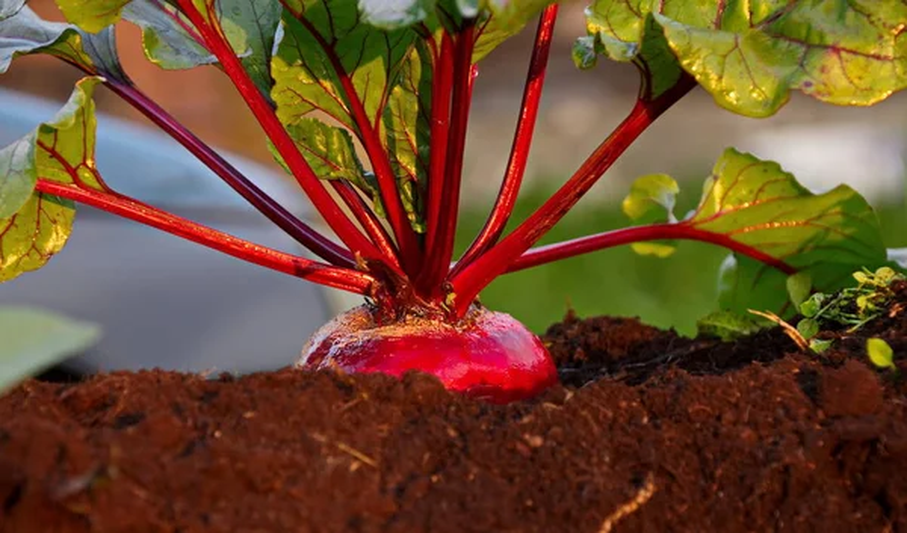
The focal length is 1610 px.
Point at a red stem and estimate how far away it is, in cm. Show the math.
Location: (213, 239)
Edges: (38, 181), (371, 287)
Span in pixels = sqrt((371 - 38)^2 + (287 - 181)^2) = 349 px
Actual span ≈ 10.2 cm
Depth = focal length * actual span / span in pixels = 1610 * 10.2 / 349 = 47.1 cm
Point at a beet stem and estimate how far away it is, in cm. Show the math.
Location: (519, 144)
Edges: (455, 274), (555, 5)
Span in pixels = sqrt((555 - 455)^2 + (274 - 5)^2) = 287 px
Actual span ≈ 9.0 cm
Depth = focal length * actual span / span in pixels = 1610 * 9.0 / 287 = 50.5 cm
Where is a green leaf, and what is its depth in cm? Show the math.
Location: (783, 231)
Edges: (699, 207), (885, 260)
Span in pixels = sqrt((885 - 699)^2 + (260 - 207)^2) = 193 px
Actual span ≈ 6.4 cm
Depth = focal length * actual span / span in pixels = 1610 * 6.4 / 193 = 53.4 cm
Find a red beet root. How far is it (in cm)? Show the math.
Location: (439, 352)
Edges: (312, 340), (554, 364)
Span in pixels = sqrt((554 - 312)^2 + (364 - 340)^2) = 243 px
Actual span ≈ 7.0 cm
Depth = focal length * actual span / span in pixels = 1610 * 7.0 / 243 = 46.4 cm
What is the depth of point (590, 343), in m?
0.569
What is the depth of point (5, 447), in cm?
35.6
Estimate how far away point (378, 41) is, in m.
0.465
